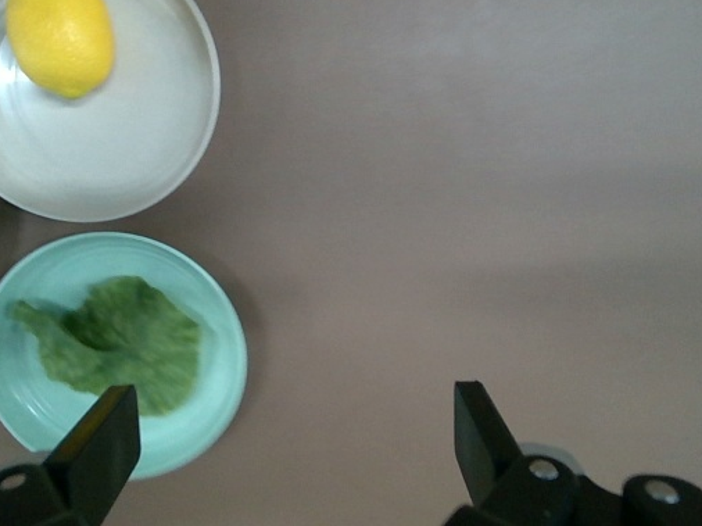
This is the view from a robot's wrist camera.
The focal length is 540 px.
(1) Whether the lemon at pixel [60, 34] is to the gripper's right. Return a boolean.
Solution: false
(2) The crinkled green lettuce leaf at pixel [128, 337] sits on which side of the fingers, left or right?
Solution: Left, that's it.
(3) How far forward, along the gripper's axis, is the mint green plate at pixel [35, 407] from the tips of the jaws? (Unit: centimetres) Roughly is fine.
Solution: It's 24 cm.
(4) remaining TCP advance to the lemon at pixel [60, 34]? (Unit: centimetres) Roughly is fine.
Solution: About 20 cm along the axis.
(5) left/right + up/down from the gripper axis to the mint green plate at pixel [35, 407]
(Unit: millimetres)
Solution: The sideways and vertical offset from the gripper's axis to the mint green plate at pixel [35, 407] is 221 mm to the left and 135 mm down.
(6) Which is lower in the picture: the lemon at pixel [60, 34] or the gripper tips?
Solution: In the picture, the gripper tips appear lower than the lemon at pixel [60, 34].
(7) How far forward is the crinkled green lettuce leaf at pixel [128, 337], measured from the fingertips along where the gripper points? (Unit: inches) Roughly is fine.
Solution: Roughly 10 in ahead of the tips.
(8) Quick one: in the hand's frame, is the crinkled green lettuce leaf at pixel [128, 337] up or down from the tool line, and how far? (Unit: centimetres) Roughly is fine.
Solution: In the end effector's frame, the vertical correction needed to align with the crinkled green lettuce leaf at pixel [128, 337] is 8 cm down.
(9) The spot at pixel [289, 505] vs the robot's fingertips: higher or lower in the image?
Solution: The spot at pixel [289, 505] is lower in the image.
